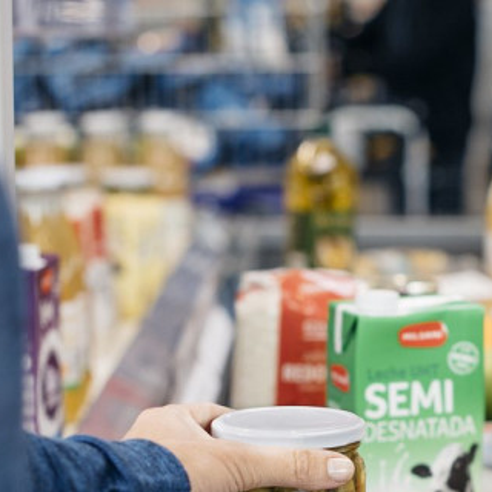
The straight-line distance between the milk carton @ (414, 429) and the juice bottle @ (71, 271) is 0.47 m.
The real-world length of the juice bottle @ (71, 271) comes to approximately 0.20 m.
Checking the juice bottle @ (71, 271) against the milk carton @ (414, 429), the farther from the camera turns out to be the juice bottle.
